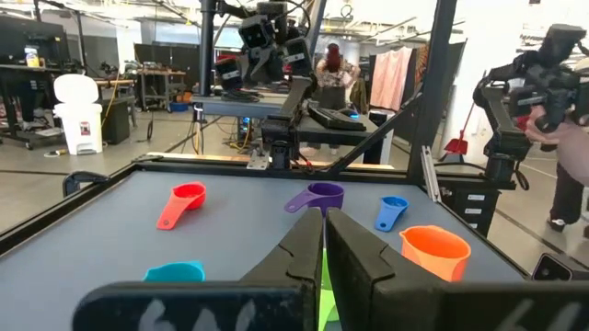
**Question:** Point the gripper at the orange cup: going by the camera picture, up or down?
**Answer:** down

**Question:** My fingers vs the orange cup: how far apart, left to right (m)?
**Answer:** right: 0.166 m

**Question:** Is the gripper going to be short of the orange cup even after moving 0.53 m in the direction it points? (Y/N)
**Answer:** N

